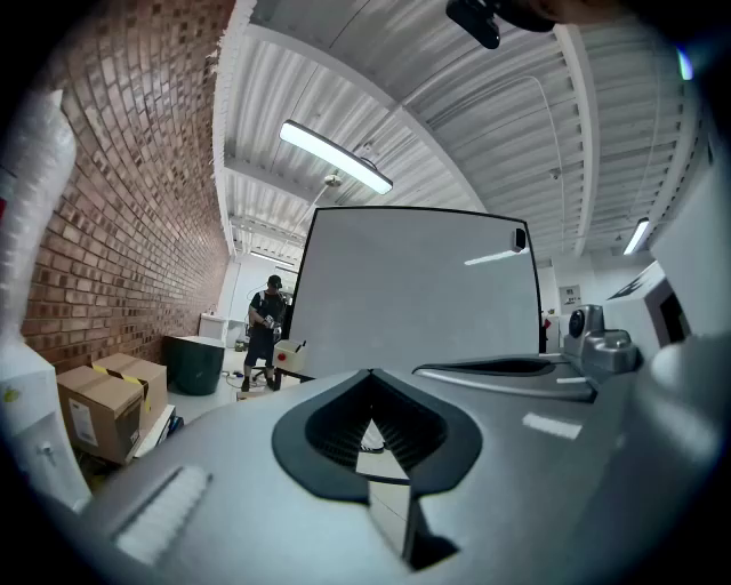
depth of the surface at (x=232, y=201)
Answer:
256.4 cm from the camera.
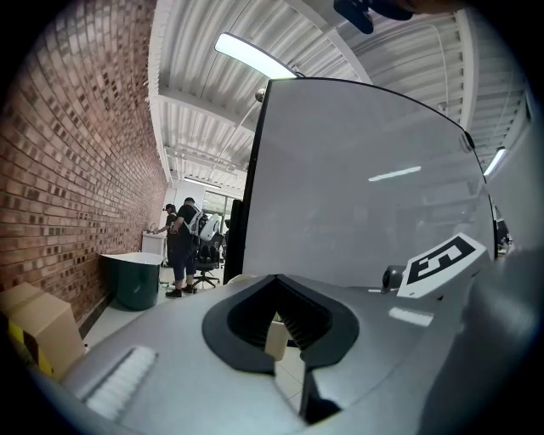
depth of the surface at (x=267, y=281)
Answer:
9.5 cm from the camera.
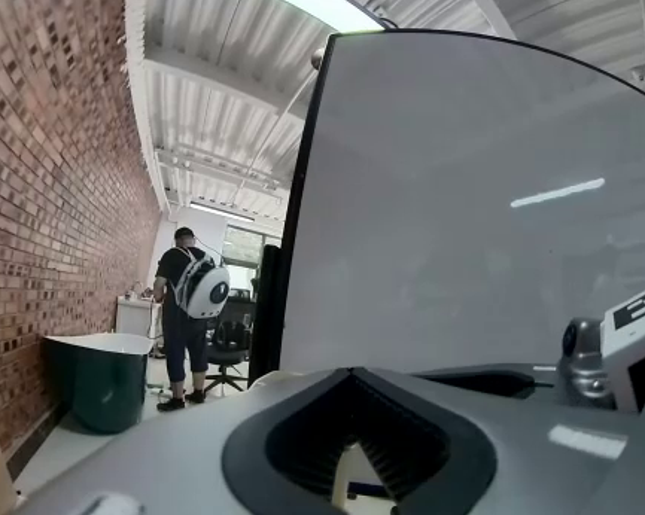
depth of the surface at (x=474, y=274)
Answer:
24.2 cm from the camera.
